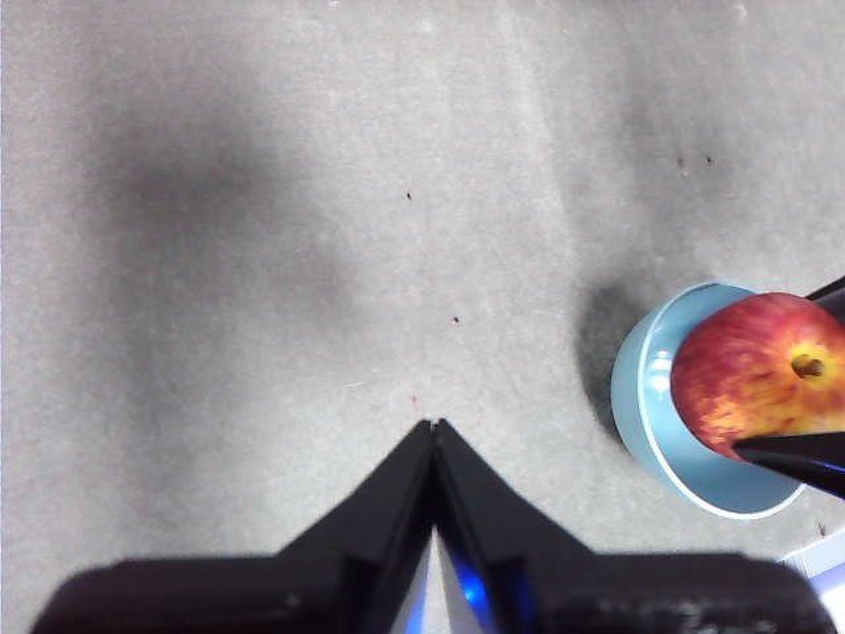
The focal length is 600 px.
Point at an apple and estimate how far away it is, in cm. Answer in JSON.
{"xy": [758, 370], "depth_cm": 26.7}
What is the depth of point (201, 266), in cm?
28.8
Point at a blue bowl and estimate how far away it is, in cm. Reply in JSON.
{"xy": [729, 488], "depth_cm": 31.6}
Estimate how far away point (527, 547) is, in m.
0.079
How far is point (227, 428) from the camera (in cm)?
27.9
